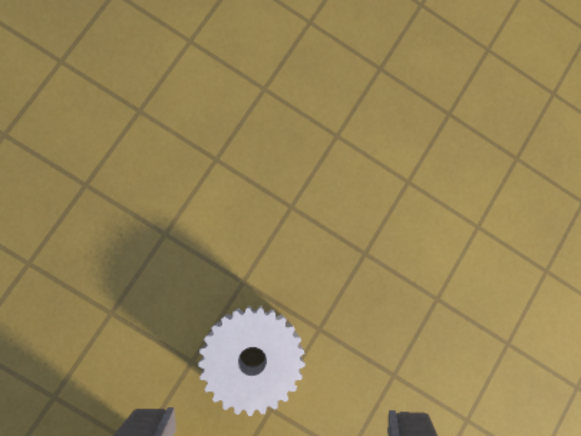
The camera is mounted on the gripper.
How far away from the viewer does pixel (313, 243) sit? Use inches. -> It's roughly 8.9 inches from the lens.
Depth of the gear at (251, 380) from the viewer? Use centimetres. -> Depth: 19.7 centimetres.
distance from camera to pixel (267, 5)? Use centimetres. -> It's roughly 23.7 centimetres from the lens.
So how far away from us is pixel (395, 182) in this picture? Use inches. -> It's about 9.1 inches away.
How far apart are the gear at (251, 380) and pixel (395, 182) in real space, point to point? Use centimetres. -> Around 9.8 centimetres.
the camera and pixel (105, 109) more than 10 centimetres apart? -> yes
